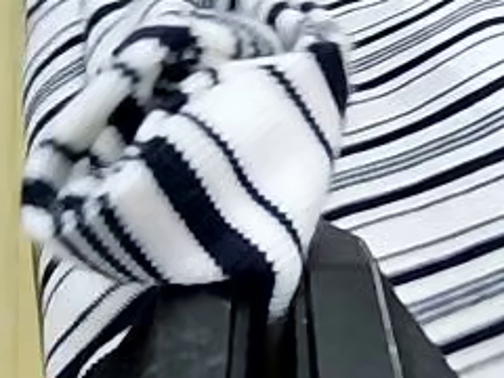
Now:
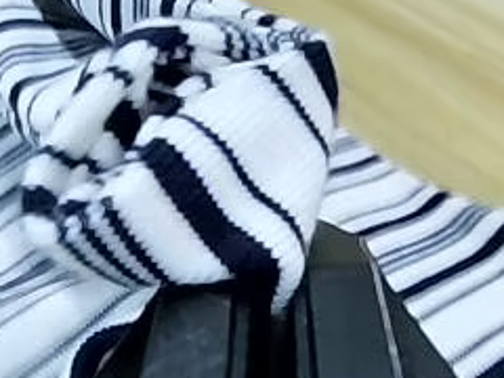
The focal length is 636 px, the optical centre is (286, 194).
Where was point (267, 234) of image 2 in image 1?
moved
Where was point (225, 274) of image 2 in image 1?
moved
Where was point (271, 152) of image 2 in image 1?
moved
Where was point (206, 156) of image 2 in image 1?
moved
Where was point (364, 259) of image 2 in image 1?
on the gripper
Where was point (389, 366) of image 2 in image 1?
on the gripper
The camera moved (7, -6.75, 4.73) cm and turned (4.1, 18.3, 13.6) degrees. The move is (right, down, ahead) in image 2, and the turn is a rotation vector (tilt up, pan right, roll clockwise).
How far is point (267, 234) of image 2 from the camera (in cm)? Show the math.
Match in image 1: it moved, so can't triangulate
Depth ≈ 7.0 cm
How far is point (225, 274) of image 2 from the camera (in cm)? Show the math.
Match in image 1: it moved, so can't triangulate
Depth ≈ 6.8 cm
